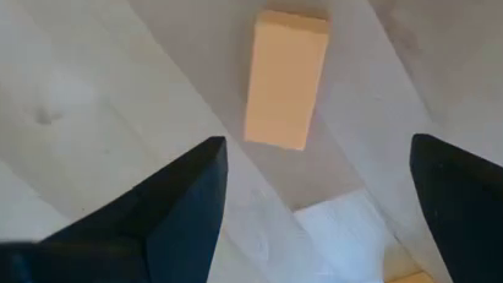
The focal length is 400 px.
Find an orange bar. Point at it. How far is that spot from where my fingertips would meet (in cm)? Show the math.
Where the fingertips would meet: at (324, 157), depth ≈ 10.9 cm
Orange bar: at (286, 79), depth ≈ 16.8 cm
Forward = object depth - fingertip depth = 16.8 - 10.9 = 5.9 cm
Right of the fingertips ≈ -1.0 cm
Down from the fingertips ≈ -2.3 cm
Straight-line distance = √(forward² + right² + down²) = √(5.9² + (-1.0)² + (-2.3)²) = 6.4 cm
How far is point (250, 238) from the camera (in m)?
0.240
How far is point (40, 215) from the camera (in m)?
0.259
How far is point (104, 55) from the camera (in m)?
0.191
